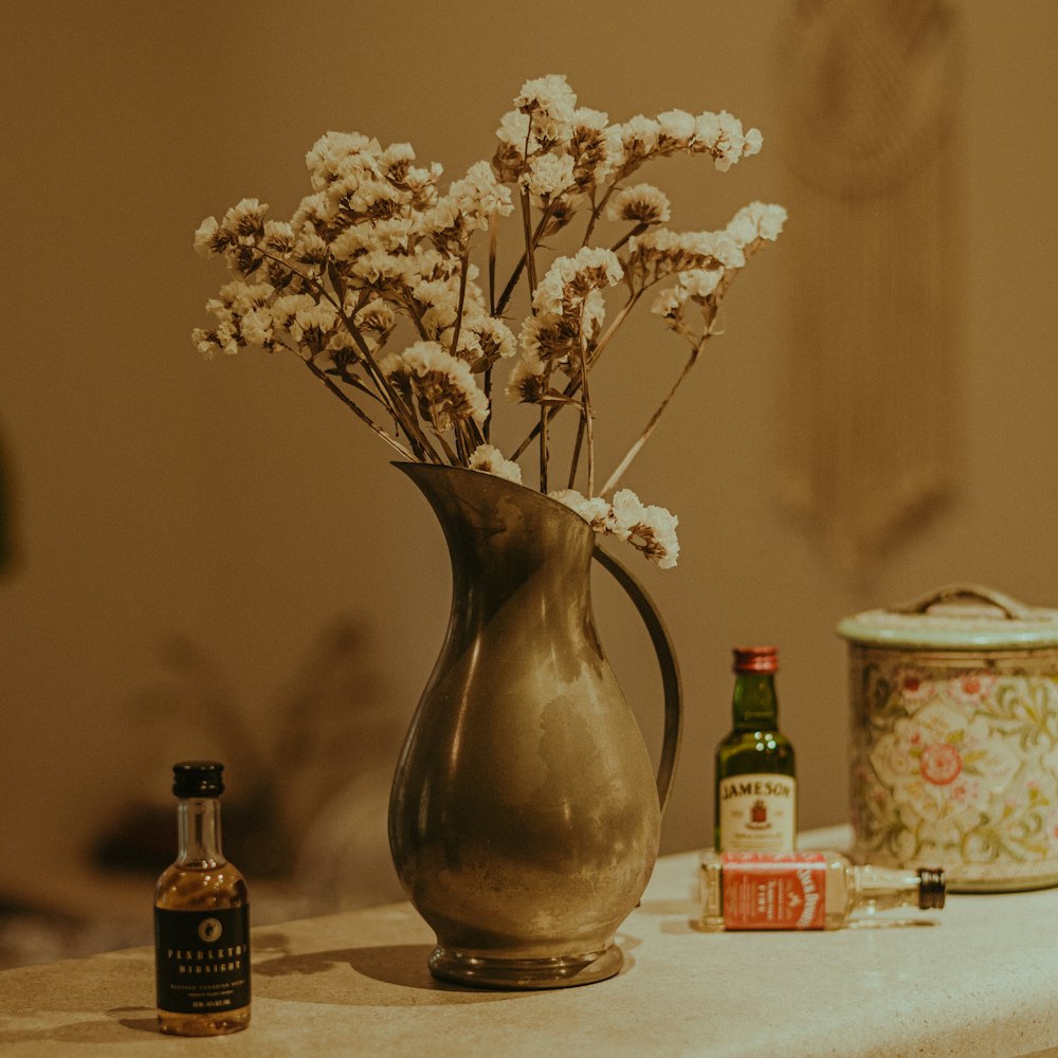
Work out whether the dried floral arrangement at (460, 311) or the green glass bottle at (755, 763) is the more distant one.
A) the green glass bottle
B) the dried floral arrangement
A
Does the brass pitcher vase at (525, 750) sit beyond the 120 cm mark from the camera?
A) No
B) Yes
A
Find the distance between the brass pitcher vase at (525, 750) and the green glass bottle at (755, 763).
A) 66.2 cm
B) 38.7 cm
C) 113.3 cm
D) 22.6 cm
D
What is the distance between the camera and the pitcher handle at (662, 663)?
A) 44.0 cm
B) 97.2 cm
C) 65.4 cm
B
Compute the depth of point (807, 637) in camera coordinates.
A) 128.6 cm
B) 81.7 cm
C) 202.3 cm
A
